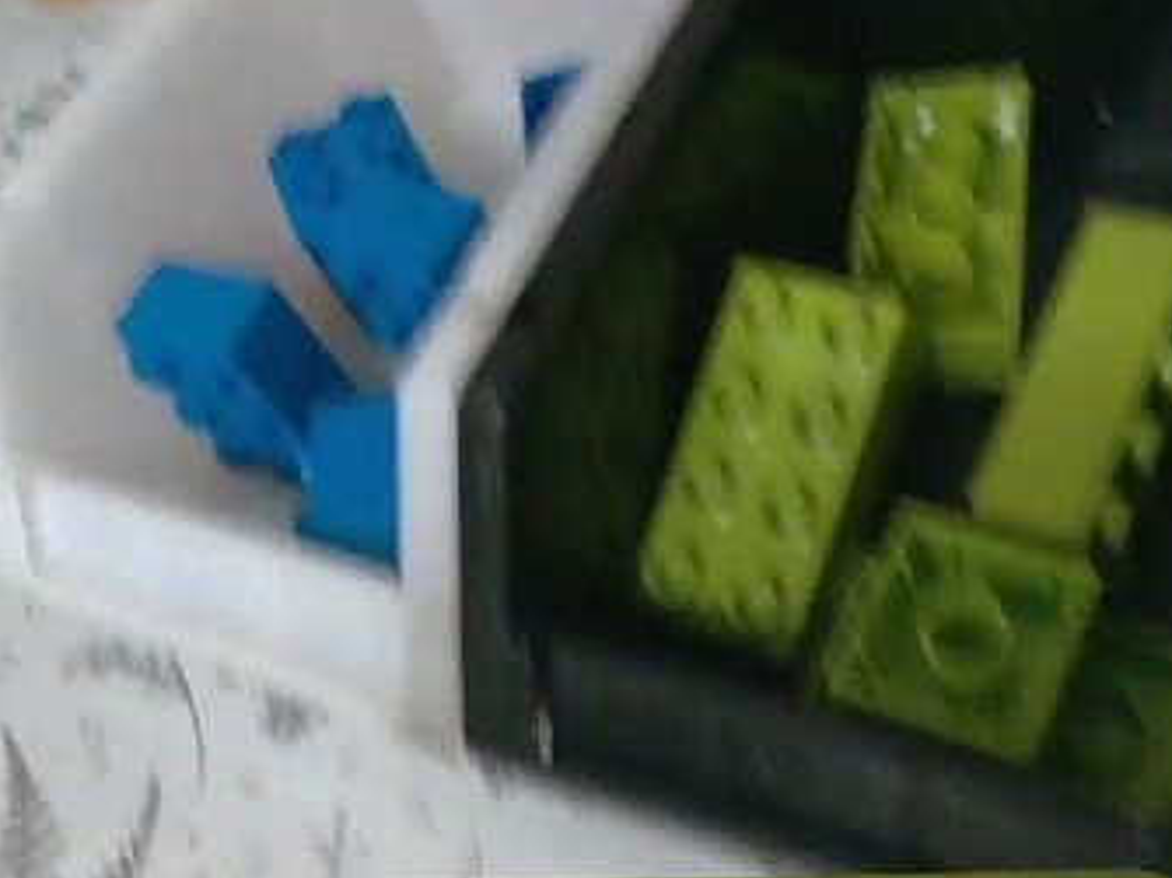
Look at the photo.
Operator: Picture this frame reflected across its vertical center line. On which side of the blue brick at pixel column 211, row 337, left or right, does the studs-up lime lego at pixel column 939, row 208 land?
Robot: Left.
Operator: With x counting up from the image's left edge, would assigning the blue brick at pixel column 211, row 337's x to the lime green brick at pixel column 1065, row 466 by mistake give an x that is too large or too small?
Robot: Too small.
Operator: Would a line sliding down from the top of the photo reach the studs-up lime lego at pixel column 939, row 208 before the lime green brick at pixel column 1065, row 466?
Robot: Yes.
